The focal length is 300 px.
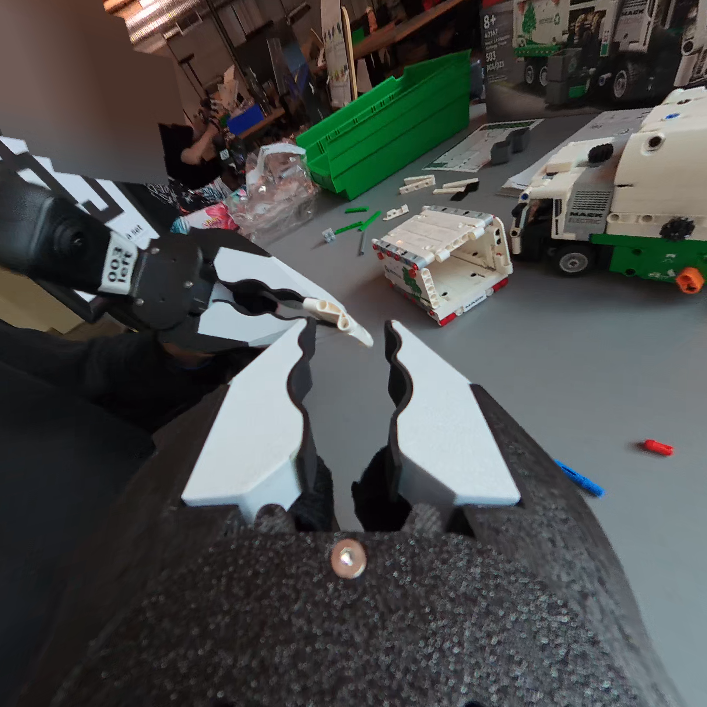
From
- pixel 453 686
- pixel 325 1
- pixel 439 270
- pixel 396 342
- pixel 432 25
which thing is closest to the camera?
pixel 453 686

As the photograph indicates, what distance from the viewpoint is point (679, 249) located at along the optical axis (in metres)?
0.18

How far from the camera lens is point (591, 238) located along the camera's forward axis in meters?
0.21

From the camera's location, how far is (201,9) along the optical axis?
14.329ft

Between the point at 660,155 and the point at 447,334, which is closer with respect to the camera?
the point at 660,155

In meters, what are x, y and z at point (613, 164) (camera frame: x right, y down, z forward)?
(0.172, -0.125, 0.196)

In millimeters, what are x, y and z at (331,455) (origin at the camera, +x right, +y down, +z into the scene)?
(-17, 79, 229)

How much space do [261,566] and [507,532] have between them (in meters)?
0.04

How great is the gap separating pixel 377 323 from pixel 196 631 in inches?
10.91

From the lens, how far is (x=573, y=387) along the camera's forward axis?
7.46 inches

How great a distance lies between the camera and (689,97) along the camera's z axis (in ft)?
0.55

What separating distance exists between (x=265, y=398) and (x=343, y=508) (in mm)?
145

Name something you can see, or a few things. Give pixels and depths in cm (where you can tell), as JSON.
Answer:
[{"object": "green bin", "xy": [386, 133], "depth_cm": 49.8}, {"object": "clear plastic bag", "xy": [275, 183]}, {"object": "red pin", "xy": [656, 447], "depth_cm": 15.1}]

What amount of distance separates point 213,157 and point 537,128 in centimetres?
268.6

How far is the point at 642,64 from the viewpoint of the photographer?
13.13 inches

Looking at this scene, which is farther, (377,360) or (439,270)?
(439,270)

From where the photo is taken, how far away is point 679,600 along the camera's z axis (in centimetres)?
12.2

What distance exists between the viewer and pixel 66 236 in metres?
0.16
